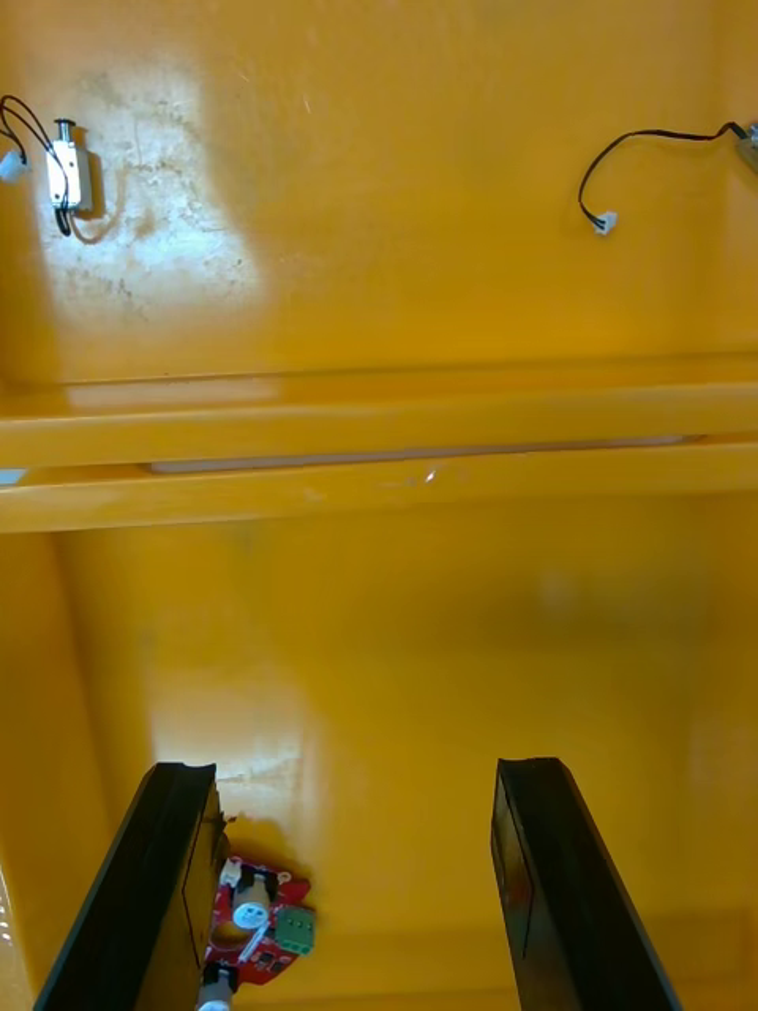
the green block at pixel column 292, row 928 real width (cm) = 1.7
